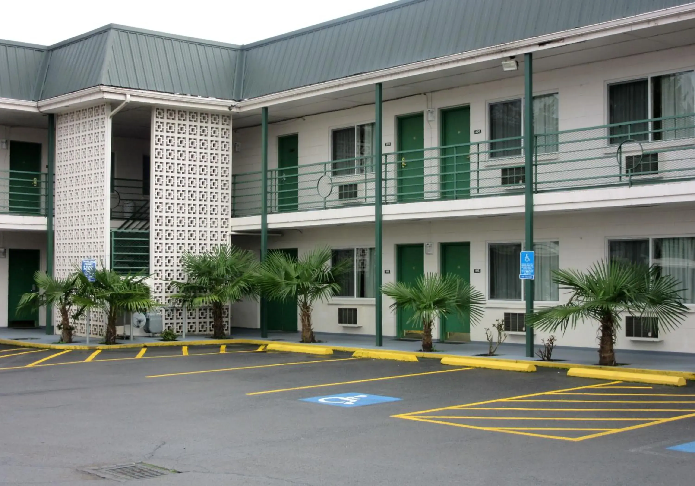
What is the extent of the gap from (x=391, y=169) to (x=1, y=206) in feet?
32.5

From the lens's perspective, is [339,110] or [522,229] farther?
[339,110]

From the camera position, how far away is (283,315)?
2306cm

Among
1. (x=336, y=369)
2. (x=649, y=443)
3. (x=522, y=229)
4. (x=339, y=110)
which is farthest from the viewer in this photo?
(x=339, y=110)

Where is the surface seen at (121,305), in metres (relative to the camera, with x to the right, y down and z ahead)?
(-4.98, 1.37, 18.66)

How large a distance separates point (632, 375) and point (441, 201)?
5545 mm

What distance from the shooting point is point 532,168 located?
57.6 ft

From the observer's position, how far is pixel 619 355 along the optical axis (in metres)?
15.7

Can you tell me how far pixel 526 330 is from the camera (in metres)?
15.6

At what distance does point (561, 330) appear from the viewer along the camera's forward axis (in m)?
17.2

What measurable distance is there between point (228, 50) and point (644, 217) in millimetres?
11451

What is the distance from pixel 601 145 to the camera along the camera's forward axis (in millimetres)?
16625

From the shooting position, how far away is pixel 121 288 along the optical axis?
1873 cm

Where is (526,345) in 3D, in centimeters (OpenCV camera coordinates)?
(327, 187, 1546)

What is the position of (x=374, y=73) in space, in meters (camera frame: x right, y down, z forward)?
(0.56, -3.59, 17.89)

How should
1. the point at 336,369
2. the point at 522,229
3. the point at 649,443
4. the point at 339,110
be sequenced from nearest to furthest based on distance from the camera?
1. the point at 649,443
2. the point at 336,369
3. the point at 522,229
4. the point at 339,110

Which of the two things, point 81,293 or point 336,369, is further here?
point 81,293

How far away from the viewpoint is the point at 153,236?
2008cm

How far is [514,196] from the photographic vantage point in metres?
16.0

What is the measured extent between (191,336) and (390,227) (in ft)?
18.3

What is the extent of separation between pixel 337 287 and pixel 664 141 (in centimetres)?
741

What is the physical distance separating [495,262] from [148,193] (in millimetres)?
11400
